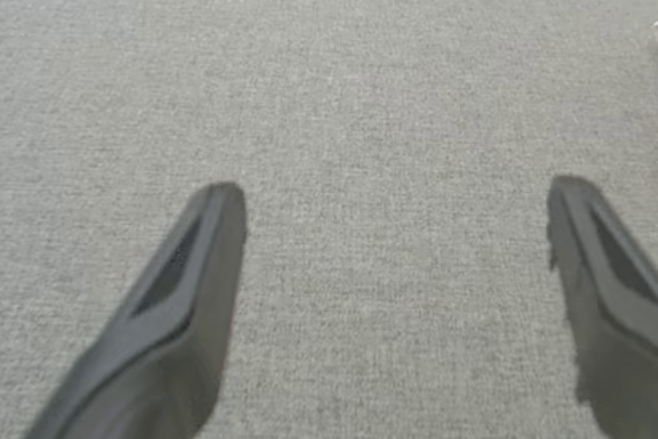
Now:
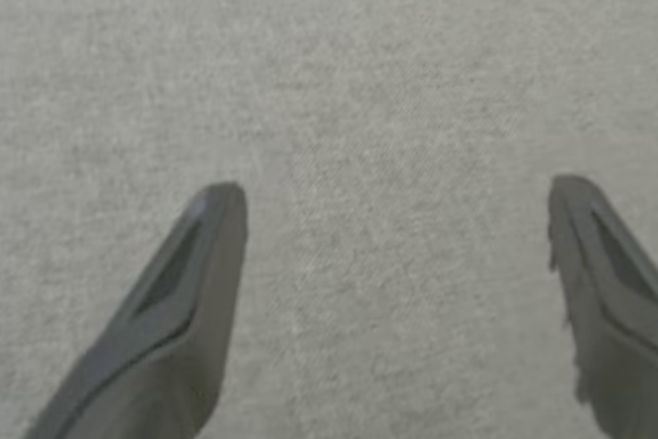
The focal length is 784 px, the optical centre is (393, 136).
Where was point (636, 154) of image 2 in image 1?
out of view
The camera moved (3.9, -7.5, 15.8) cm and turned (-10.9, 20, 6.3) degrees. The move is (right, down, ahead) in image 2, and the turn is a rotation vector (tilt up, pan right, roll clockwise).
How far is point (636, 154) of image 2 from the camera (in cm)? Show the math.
Match in image 1: out of view, so can't triangulate
Depth ≈ 19.4 cm
